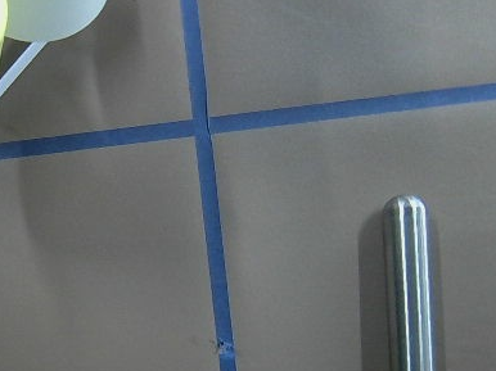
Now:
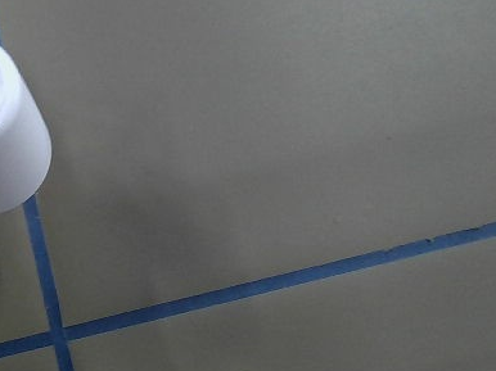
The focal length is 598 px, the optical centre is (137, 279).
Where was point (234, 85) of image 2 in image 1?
out of view
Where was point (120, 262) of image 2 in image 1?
[283, 47]
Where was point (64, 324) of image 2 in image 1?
[210, 113]
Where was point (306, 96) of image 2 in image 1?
out of view
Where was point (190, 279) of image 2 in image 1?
[363, 77]
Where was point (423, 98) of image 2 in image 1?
out of view
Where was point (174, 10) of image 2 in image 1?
out of view
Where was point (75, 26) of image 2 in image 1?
out of view
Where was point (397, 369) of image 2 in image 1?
out of view
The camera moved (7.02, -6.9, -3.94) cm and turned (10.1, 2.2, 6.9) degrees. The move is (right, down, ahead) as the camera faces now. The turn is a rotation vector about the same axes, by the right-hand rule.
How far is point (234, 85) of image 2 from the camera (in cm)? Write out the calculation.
Match in image 1: out of view, so can't triangulate
Depth ≈ 42.7 cm
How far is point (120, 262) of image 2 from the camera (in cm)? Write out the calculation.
Match in image 1: (283, 47)
Lens distortion: small
Corrected for the turn = (283, 47) rotated by (-10.1, -2.2, -6.9) degrees = (231, 149)
Shift in y = 149 - 262 = -113 px
Pixels from centre = 149 - 279 = -130 px
Depth = (focal length · move down - pixels from centre · move ahead) / shift = (598 · (-6.9) - (-130) · (-3.94)) / (-113) = (-4126.2 - 512.2) / (-113) = -4638.4 / (-113) = 41.0 cm
